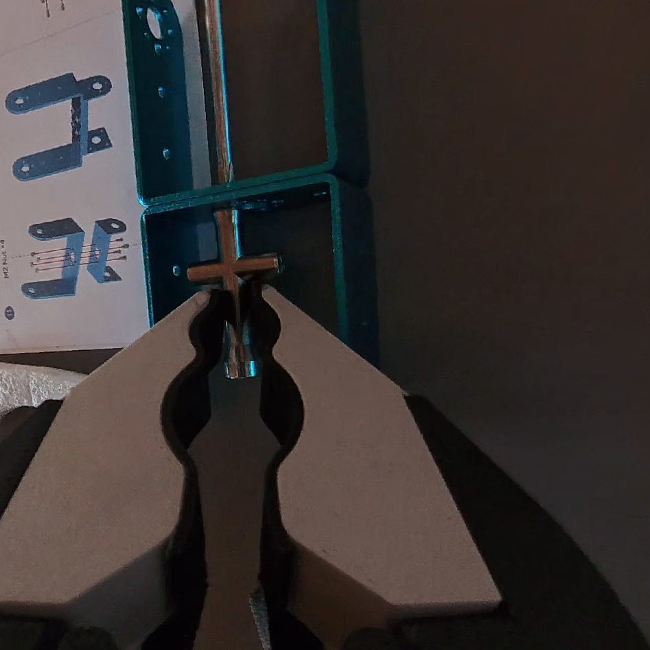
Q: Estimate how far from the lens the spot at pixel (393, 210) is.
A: I'd say 14.7 cm.
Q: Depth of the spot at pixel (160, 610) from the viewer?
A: I'd say 6.9 cm.
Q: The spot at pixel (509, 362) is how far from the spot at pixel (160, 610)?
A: That's roughly 10.1 cm.
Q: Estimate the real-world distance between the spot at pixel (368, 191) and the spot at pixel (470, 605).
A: I'd say 10.7 cm.
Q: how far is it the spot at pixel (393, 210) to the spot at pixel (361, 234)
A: Roughly 1.6 cm in a straight line.
